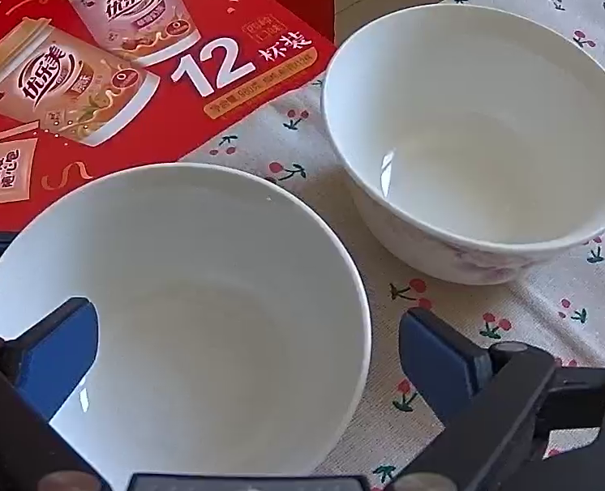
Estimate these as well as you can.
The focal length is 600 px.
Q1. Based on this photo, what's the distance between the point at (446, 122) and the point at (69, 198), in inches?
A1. ~5.8 in

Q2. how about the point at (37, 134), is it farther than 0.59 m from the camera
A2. No

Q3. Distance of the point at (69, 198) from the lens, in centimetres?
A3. ~17.3 cm

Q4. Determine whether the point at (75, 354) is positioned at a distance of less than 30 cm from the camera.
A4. Yes

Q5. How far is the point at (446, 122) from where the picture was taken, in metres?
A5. ~0.236 m

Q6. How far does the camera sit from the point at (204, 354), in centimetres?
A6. ~17.5 cm

